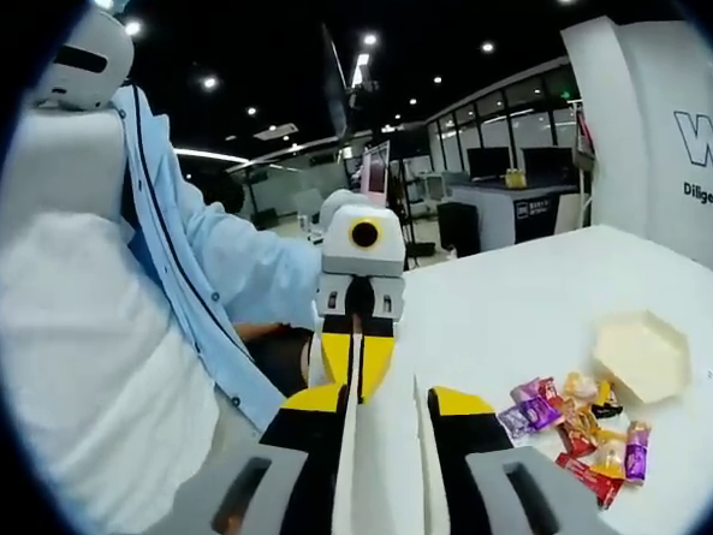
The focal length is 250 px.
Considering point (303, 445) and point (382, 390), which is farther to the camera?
point (382, 390)

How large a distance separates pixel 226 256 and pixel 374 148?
29.66 inches

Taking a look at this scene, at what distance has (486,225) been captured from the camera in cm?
228.8

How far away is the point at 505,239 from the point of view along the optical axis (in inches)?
80.17

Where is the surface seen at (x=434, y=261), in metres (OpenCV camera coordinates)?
(0.843, -0.067, 2.659)

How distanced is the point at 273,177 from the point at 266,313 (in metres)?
5.31

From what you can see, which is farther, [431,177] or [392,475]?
[431,177]

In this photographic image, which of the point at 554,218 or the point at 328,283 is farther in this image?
the point at 554,218

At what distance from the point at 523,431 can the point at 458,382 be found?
4.76 inches

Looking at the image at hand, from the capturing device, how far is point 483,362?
0.32 m

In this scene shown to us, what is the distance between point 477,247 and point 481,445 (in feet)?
9.03

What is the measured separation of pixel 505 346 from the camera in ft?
1.10

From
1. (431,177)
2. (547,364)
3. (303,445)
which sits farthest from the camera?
(431,177)

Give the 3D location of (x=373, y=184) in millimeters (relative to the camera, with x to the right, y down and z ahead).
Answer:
(59, -307, 903)

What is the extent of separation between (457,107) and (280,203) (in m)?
4.28

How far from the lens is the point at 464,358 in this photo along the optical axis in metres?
0.34

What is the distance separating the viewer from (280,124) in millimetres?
4337

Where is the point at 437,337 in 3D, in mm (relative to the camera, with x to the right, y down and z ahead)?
(136, 119, 407)

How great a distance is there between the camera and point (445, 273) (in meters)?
0.63

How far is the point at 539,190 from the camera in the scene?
173.8cm

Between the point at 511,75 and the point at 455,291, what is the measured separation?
4.22m

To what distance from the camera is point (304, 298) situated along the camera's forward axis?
31.5 cm

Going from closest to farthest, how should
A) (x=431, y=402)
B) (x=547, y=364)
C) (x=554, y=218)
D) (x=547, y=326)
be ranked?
(x=431, y=402)
(x=547, y=364)
(x=547, y=326)
(x=554, y=218)
